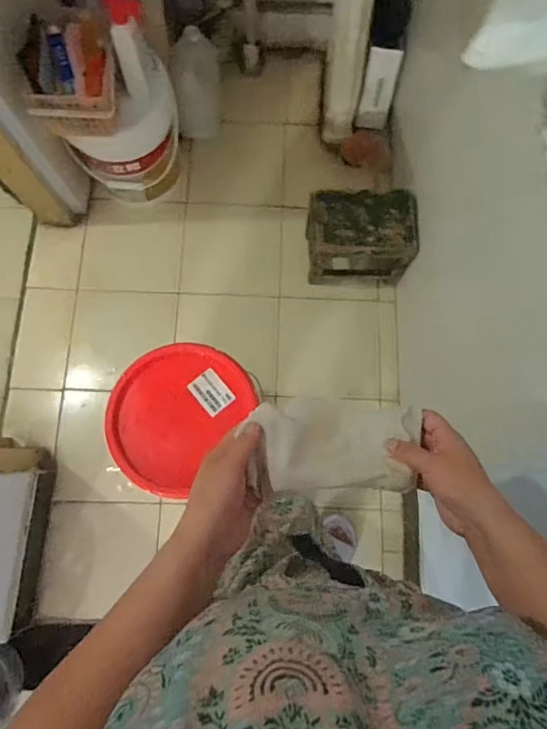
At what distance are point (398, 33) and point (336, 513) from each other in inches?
54.42

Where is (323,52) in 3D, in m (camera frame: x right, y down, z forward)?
(0.163, -1.018, 1.551)

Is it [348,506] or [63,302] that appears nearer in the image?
[348,506]

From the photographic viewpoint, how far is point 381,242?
1255 millimetres

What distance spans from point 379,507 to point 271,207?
96.4 centimetres

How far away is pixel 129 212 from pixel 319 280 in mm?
631

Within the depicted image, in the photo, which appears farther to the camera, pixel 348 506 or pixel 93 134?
pixel 348 506

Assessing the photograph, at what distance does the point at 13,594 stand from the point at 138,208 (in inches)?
43.70

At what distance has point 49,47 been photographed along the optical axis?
3.413ft

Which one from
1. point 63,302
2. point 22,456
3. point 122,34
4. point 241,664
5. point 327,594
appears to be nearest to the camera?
point 241,664

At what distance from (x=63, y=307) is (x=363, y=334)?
0.903 meters

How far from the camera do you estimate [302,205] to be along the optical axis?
1.512 metres

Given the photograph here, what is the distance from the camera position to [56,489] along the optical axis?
132.6 cm

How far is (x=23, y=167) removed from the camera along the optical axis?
122.1 centimetres

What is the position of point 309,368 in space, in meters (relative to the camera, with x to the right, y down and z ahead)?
(0.109, 0.010, 1.458)

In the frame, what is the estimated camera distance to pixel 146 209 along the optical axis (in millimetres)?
1519

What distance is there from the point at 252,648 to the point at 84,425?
1.182 metres

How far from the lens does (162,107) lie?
122.8 cm

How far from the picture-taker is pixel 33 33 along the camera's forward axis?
3.291ft

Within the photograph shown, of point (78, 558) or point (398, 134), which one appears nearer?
point (78, 558)

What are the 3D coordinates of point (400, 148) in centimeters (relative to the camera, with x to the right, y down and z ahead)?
(39.3, -66.5, 147.0)

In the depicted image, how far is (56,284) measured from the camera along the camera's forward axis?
1.442 meters

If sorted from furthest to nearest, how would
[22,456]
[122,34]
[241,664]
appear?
[22,456] → [122,34] → [241,664]
